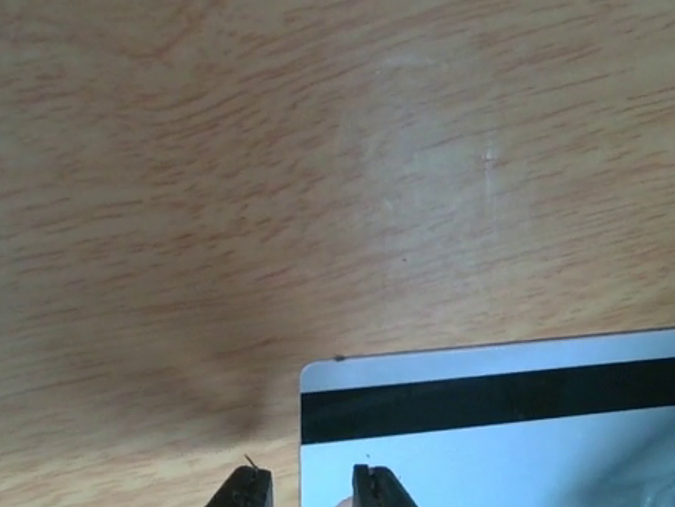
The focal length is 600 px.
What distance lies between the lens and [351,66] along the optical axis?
76 mm

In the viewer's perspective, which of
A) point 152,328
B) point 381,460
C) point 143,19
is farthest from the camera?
point 381,460

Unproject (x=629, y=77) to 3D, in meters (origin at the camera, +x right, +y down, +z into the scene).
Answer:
(0.039, -0.024, 0.084)

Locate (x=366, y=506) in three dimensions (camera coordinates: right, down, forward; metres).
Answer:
(0.004, 0.034, 0.080)

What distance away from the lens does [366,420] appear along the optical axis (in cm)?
10.6

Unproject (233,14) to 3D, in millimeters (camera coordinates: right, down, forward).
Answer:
(-12, -28, 71)

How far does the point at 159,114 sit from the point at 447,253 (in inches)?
1.81

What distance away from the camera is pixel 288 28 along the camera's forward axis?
72mm

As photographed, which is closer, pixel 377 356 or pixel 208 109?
pixel 208 109

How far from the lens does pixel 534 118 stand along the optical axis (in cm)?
8.4

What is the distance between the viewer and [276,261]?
0.087 meters

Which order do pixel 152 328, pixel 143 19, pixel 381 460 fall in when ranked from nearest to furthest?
pixel 143 19, pixel 152 328, pixel 381 460

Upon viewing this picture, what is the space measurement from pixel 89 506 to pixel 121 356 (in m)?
0.036

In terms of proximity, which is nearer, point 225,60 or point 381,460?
point 225,60

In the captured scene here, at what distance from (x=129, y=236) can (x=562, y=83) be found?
0.203 feet

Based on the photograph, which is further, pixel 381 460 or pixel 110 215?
pixel 381 460

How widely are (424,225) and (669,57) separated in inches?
1.54

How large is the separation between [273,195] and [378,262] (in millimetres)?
20

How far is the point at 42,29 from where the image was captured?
0.067 m

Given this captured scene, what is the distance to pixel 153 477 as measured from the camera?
0.104m

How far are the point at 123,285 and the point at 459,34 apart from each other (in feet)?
0.185

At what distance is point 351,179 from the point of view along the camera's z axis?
83 millimetres

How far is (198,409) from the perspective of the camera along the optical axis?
9.8cm
